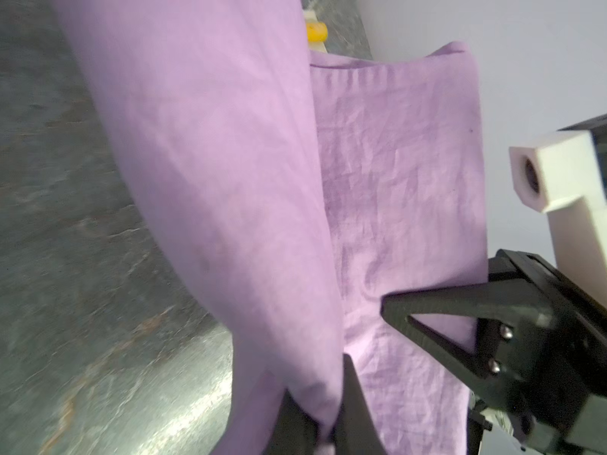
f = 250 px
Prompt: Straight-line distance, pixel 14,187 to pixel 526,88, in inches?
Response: The actual distance between pixel 14,187 and pixel 526,88 is close to 25.9 in.

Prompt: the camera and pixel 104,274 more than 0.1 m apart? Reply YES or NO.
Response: YES.

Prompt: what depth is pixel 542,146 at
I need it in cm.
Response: In this image, the depth of pixel 542,146 is roughly 10.0 cm.

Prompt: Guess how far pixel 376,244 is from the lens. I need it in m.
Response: Pixel 376,244 has a depth from the camera of 0.143 m.

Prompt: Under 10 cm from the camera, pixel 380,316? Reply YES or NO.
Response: NO.

